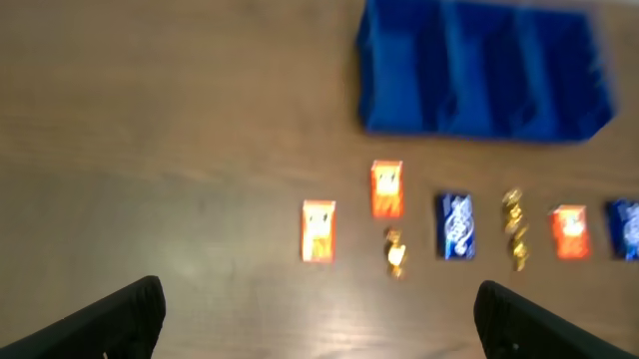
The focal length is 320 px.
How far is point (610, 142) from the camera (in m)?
0.466
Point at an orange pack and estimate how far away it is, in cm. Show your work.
Position in the image: (569, 214)
Opposite edges: (567, 206), (573, 258)
Size in the image = sqrt((573 - 567)^2 + (258 - 206)^2) = 52 px
Real size: about 6.8 cm
Depth = focal length * real size / size in the image = 320 * 6.8 / 52 = 41.8 cm
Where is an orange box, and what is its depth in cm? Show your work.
Position in the image: (386, 179)
Opposite edges: (387, 161), (387, 216)
Size in the image = 216 - 161 = 55 px
Real size: about 7.1 cm
Depth = focal length * real size / size in the image = 320 * 7.1 / 55 = 41.3 cm
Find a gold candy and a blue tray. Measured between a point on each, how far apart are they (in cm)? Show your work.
Gold candy: pixel (395, 248), depth: about 37.7 cm
Blue tray: pixel (482, 70), depth: about 45.2 cm
Gap in the image plane: about 27.5 cm
Depth gap = 45.2 - 37.7 = 7.5 cm
Straight-line distance = sqrt(gap in the image plane^2 + depth gap^2) = sqrt(27.5^2 + 7.5^2) = 28.5 cm
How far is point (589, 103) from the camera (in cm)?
39.9
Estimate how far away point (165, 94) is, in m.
0.392
